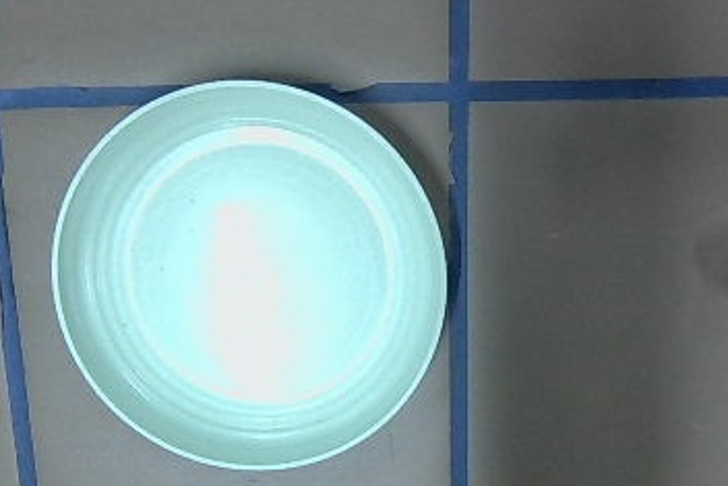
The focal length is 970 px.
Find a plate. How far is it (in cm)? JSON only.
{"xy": [253, 278], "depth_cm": 49.6}
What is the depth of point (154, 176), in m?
0.482
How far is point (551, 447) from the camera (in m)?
0.522
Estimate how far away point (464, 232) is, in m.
0.495
